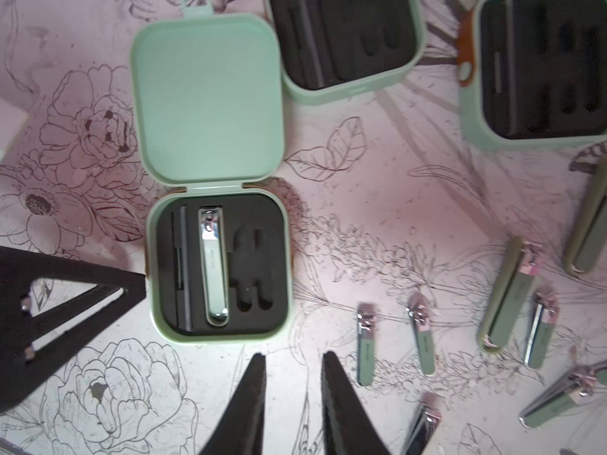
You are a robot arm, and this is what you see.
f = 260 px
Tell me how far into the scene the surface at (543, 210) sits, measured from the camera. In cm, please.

Roughly 21 cm.

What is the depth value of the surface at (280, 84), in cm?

Roughly 18 cm.

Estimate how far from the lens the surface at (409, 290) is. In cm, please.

Roughly 21 cm.

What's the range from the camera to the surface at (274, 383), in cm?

Roughly 21 cm.

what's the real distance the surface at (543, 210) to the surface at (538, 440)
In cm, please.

Roughly 17 cm.

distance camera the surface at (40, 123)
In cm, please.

Roughly 20 cm.

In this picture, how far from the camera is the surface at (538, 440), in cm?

Roughly 21 cm.

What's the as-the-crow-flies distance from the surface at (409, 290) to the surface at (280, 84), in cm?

Roughly 17 cm.

